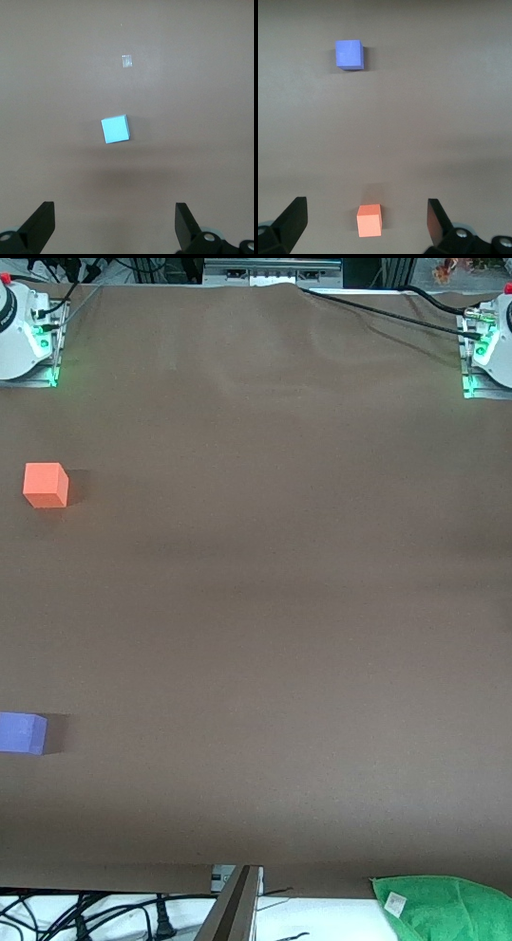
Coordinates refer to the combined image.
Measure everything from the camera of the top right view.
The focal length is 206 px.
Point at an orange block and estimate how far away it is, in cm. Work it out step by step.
Location: (370, 220)
Opposite edges: (368, 205), (370, 236)
Size in the image = √((370 - 368)² + (236 - 205)²) = 31 px
Actual size ≈ 8.3 cm
Distance = focal length × actual size / size in the image = 206 × 8.3 / 31 = 55.2 cm
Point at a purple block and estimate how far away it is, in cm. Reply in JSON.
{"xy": [349, 54], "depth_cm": 49.2}
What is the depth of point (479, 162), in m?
0.581
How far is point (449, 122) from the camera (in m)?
0.568
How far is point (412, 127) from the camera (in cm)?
57.4
